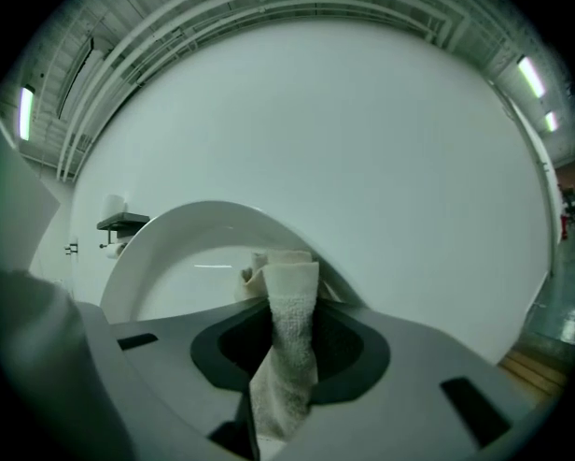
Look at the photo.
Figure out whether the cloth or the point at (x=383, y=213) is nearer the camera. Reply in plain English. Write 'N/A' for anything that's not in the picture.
Looking at the point at (x=383, y=213) and the cloth, the camera sits closer to the cloth.
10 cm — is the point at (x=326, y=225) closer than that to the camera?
No.
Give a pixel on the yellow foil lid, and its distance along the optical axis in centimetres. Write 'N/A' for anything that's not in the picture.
N/A
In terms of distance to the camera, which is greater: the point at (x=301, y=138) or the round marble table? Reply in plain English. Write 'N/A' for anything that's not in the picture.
N/A
